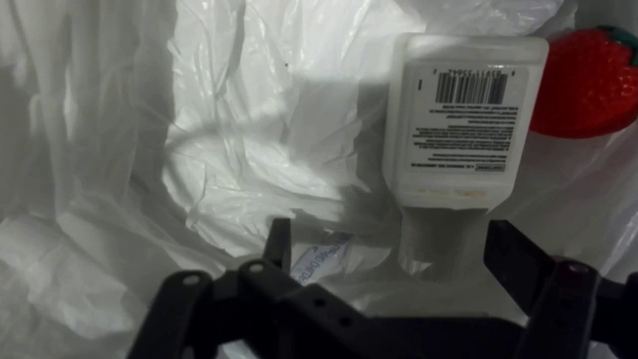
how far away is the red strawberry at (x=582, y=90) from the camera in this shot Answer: Roughly 14.2 centimeters.
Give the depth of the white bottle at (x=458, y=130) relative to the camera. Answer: Roughly 15.1 centimeters.
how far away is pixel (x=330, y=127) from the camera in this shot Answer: Roughly 17.8 centimeters.
